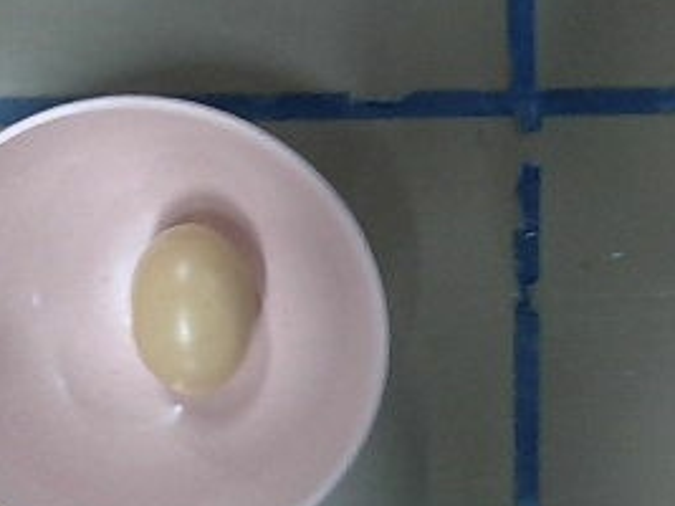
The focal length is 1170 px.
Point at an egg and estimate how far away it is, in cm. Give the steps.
Location: (195, 292)
Opposite edges: (195, 223), (195, 395)
Span in the image = 395 - 223 = 172 px
Real span ~ 5.8 cm
Depth = focal length * real span / span in the image = 1170 * 5.8 / 172 = 39.5 cm
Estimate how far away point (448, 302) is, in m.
0.431
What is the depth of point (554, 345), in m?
0.435
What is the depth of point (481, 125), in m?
0.418
